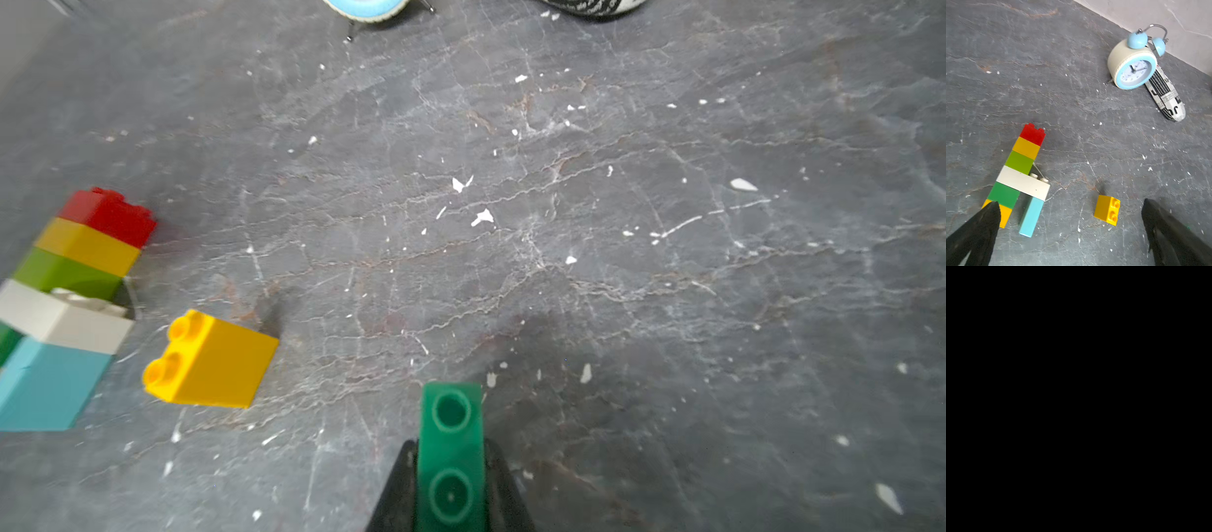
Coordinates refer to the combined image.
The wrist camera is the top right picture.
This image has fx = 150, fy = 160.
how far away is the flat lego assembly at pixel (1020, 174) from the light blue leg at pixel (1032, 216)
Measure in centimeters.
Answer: About 4.8 cm, straight-line.
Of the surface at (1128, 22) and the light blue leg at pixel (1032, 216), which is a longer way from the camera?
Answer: Looks like the surface at (1128, 22).
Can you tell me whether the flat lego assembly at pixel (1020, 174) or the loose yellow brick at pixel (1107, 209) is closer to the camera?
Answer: The flat lego assembly is in front.
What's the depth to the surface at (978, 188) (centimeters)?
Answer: That's 19.2 cm.
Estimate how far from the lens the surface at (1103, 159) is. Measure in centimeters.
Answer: 27.6 cm.
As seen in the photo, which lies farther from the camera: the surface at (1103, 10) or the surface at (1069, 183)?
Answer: The surface at (1103, 10) is the farther one.
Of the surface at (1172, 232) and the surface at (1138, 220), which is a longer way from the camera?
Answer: The surface at (1138, 220), I'd say.
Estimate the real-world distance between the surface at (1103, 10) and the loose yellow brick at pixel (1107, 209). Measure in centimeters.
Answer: Looks like 45.5 cm.
